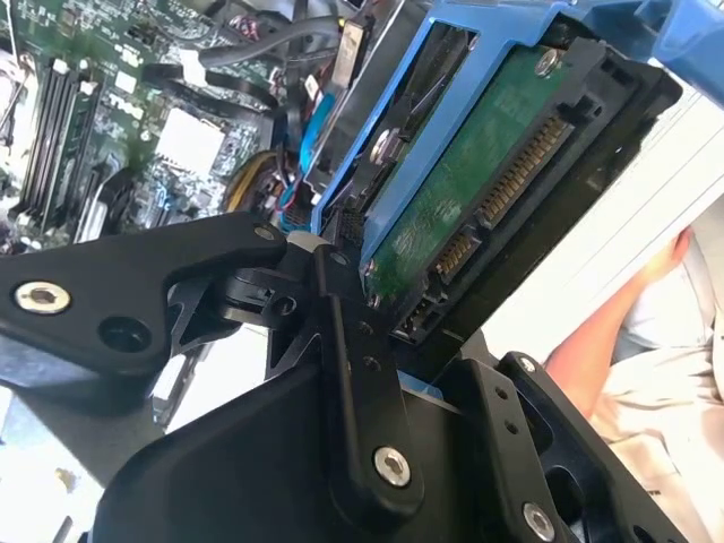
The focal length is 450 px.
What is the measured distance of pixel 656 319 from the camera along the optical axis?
705mm

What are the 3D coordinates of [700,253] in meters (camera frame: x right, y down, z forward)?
(0.561, -0.028, 0.731)

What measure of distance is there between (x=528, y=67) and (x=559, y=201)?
0.104 feet

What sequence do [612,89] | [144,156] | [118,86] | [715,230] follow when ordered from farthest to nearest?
1. [715,230]
2. [144,156]
3. [118,86]
4. [612,89]

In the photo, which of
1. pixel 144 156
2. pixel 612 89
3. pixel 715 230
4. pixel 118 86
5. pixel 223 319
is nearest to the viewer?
pixel 612 89

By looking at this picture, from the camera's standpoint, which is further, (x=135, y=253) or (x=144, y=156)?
(x=144, y=156)

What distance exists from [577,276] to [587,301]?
1.58 inches

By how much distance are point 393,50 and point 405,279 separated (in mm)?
153

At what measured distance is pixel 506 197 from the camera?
0.305ft

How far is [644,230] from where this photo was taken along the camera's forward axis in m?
0.447

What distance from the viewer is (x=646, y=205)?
0.432 metres

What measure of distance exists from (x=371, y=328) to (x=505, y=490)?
3.8 cm

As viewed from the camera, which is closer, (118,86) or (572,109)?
(572,109)

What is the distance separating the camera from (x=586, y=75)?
0.080 metres

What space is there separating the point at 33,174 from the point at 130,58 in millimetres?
135

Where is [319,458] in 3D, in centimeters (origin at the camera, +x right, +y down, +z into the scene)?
(-0.6, 2.9, 6.8)

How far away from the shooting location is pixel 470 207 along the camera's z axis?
3.85 inches

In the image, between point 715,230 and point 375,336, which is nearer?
point 375,336

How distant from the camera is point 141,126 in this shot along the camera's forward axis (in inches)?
14.23

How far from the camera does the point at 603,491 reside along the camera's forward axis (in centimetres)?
8.8

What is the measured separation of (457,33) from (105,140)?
1.106ft

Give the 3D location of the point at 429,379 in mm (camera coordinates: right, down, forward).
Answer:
(17, 28, 114)

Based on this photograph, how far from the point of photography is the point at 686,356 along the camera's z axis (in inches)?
27.63
